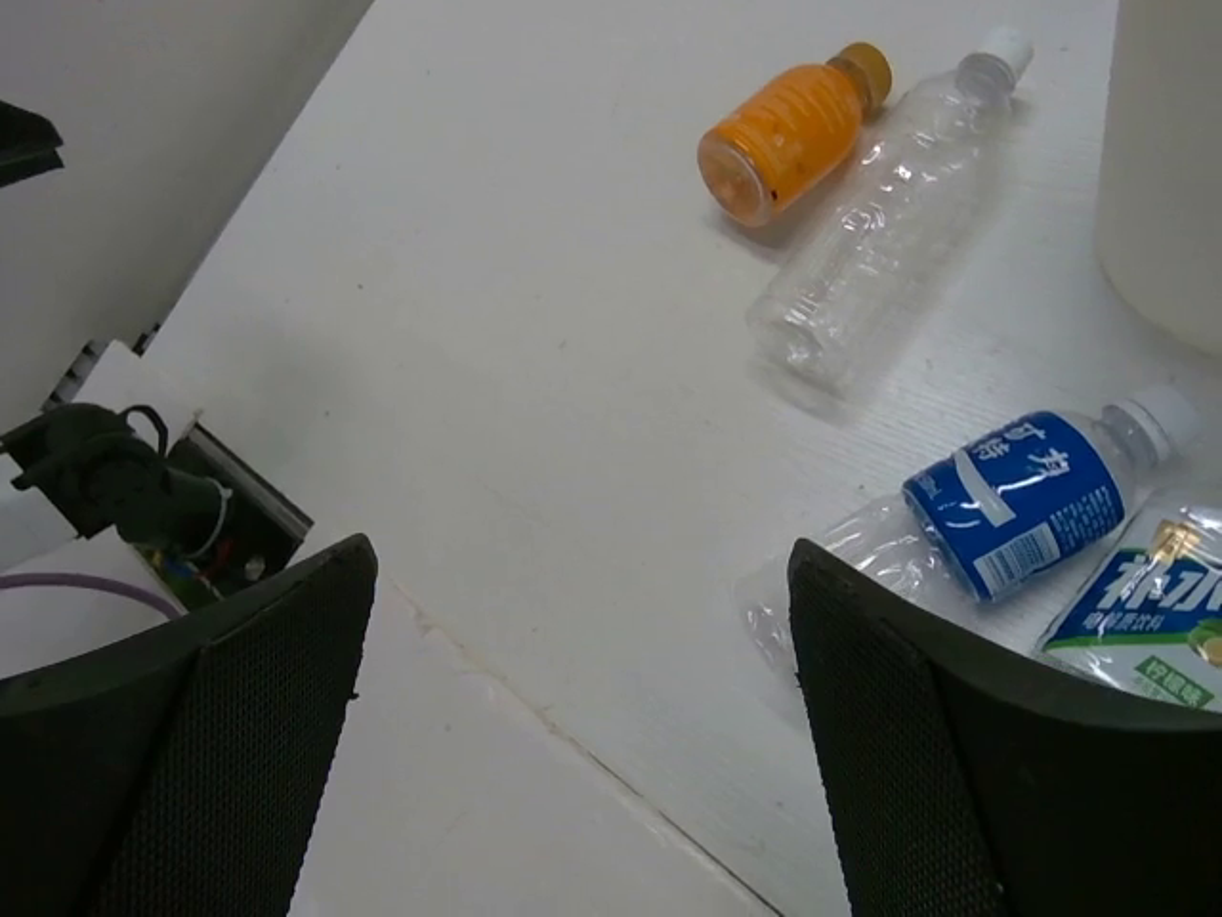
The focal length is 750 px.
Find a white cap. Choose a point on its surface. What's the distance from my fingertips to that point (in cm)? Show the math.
Where the fingertips would meet: at (579, 553), depth ≈ 14.9 cm
White cap: at (1169, 419), depth ≈ 30.8 cm
Forward = object depth - fingertip depth = 30.8 - 14.9 = 15.9 cm
Right of the fingertips ≈ 23.9 cm
Down from the fingertips ≈ -3.8 cm
Straight-line distance = √(forward² + right² + down²) = √(15.9² + 23.9² + (-3.8)²) = 29.0 cm
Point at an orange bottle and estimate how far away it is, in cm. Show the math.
Location: (795, 128)
Opposite edges: (715, 195), (884, 58)
Size in pixels = √((884 - 715)² + (195 - 58)²) = 218 px
Physical size ≈ 12.4 cm
Distance = focal length × physical size / size in pixels = 750 × 12.4 / 218 = 42.7 cm
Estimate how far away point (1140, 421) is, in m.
0.310
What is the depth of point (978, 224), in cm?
41.3
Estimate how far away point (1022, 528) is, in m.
0.304
